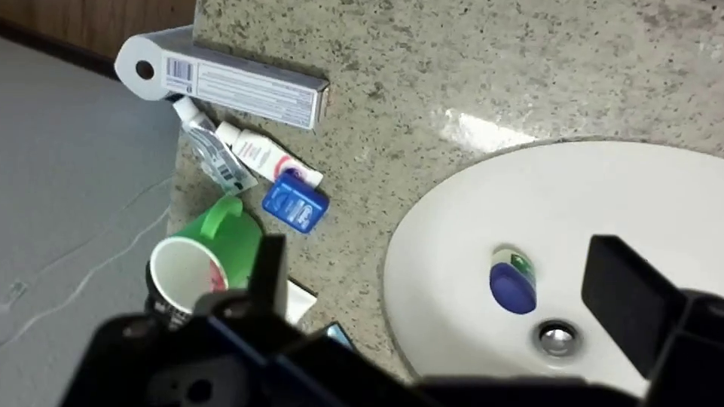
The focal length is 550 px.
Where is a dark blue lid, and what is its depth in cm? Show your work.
Location: (515, 295)
Edges: (491, 269), (532, 310)
Apparent size = sqrt((532 - 491)^2 + (310 - 269)^2) = 58 px
Real size ≈ 4.6 cm
Depth = focal length * real size / apparent size = 550 * 4.6 / 58 = 43.6 cm
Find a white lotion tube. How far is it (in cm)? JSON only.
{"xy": [264, 156], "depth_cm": 48.9}
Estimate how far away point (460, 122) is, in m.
0.434
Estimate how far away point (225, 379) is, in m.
0.114
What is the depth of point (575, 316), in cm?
47.6
